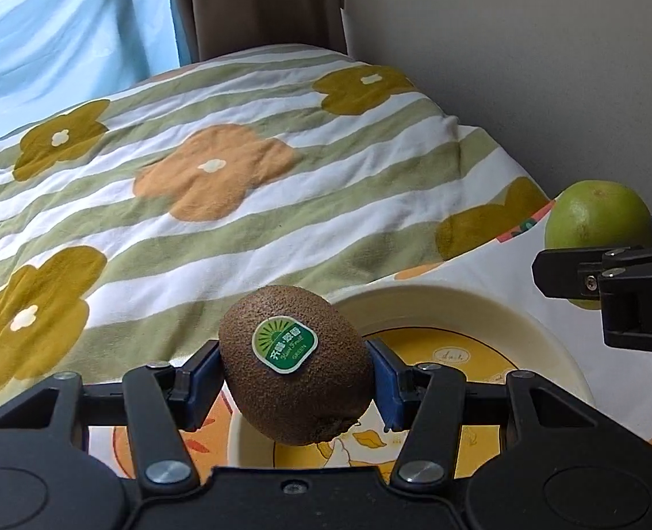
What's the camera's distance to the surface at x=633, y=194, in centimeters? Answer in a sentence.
In this image, the depth of the surface at x=633, y=194 is roughly 14.5 cm.
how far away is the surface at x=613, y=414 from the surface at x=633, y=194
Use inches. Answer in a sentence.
The straight-line distance between the surface at x=633, y=194 and the surface at x=613, y=414 is 6.5 in.
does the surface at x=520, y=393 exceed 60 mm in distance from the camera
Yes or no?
yes
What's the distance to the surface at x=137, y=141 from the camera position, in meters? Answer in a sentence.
The surface at x=137, y=141 has a depth from the camera of 0.819 m.
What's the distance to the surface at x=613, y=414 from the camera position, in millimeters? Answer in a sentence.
In this image, the depth of the surface at x=613, y=414 is roughly 226 mm.
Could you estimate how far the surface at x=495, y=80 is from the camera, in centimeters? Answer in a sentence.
Looking through the camera, the surface at x=495, y=80 is about 85.5 cm away.
